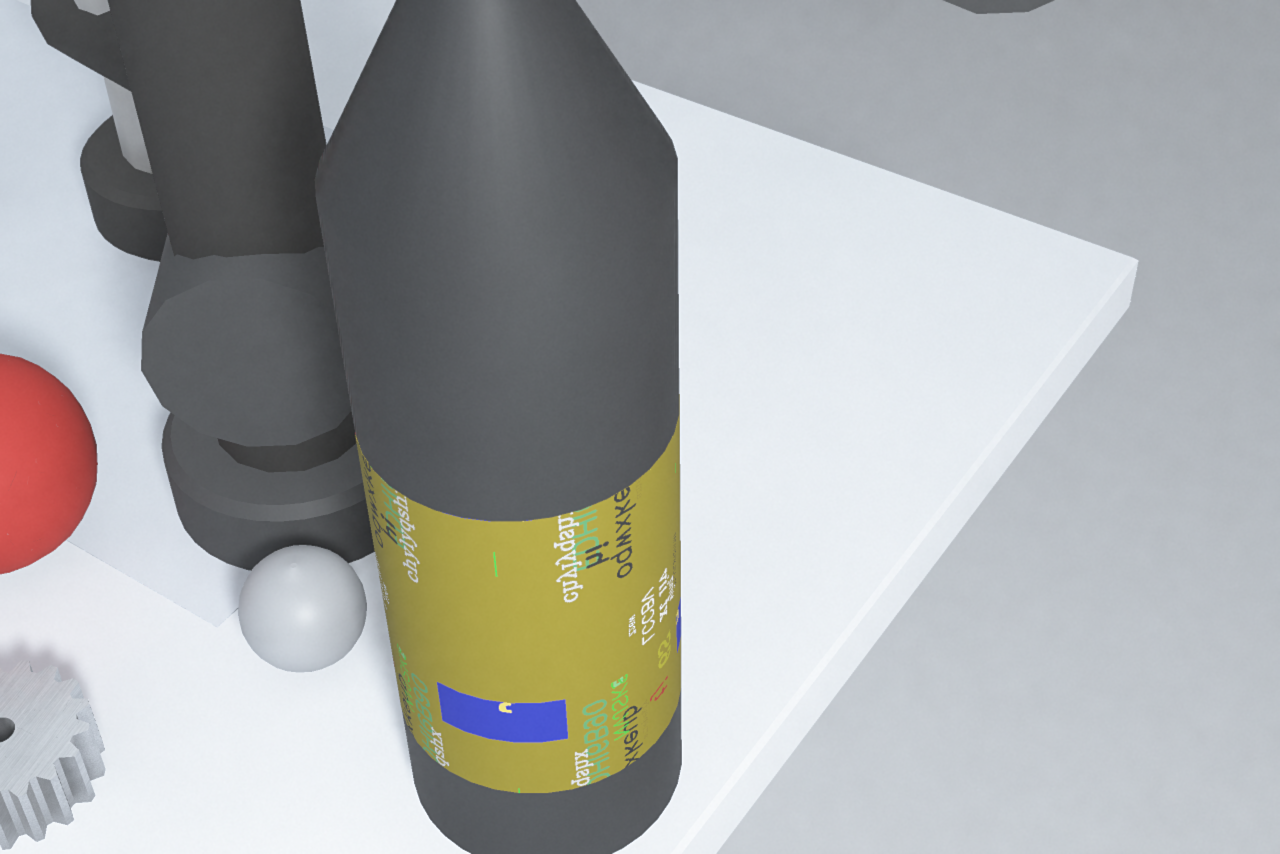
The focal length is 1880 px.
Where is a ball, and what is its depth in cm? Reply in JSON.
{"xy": [302, 608], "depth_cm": 61.4}
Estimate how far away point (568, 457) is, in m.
0.466
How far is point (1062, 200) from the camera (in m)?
2.025
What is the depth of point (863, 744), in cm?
150.1
